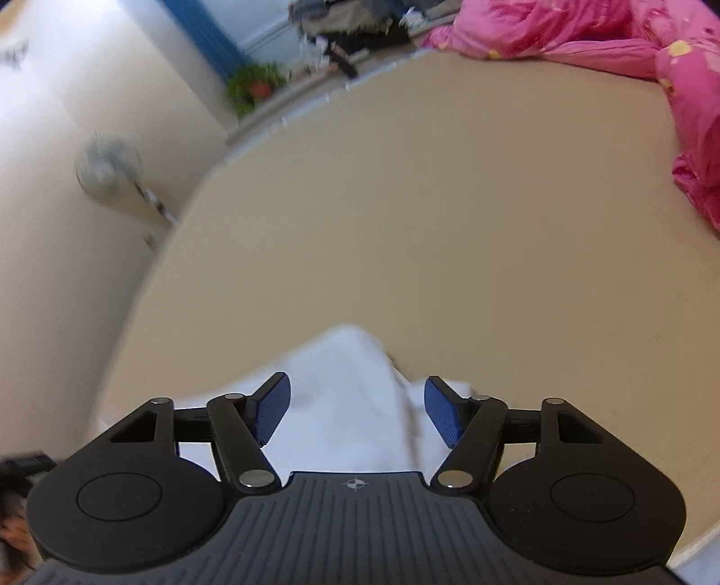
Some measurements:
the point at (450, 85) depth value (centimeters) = 71.2
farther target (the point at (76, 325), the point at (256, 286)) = point at (76, 325)
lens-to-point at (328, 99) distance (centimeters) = 118.6
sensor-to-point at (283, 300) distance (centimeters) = 46.0
